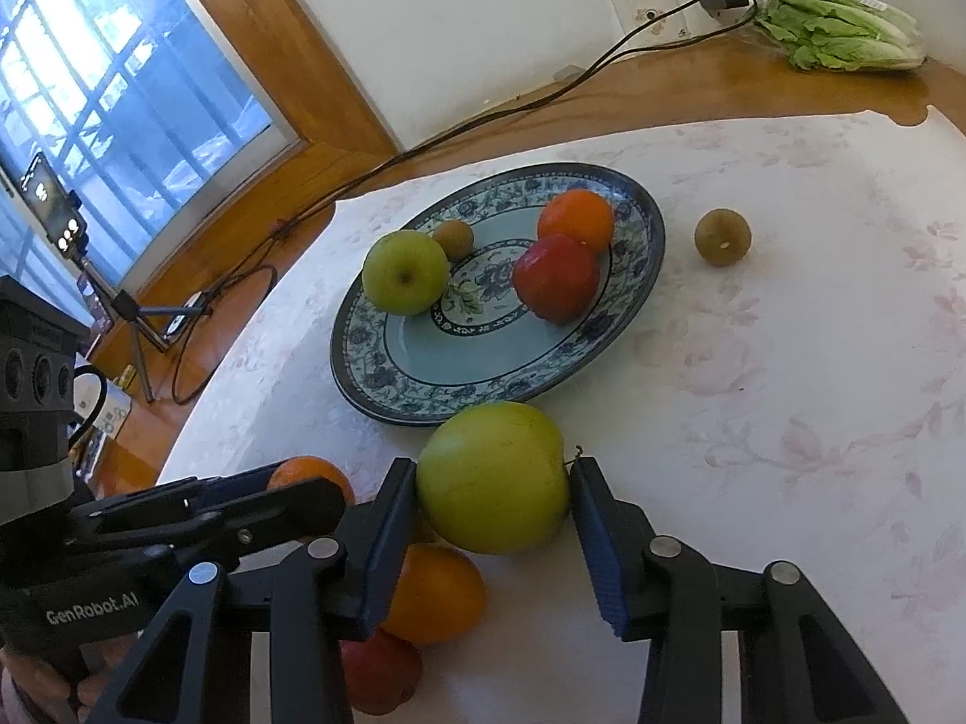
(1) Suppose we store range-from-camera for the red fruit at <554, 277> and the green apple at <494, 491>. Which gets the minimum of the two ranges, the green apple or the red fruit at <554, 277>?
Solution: the green apple
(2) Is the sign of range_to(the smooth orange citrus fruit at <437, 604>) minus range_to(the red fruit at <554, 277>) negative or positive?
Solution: negative
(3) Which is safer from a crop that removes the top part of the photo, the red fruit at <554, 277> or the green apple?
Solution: the green apple
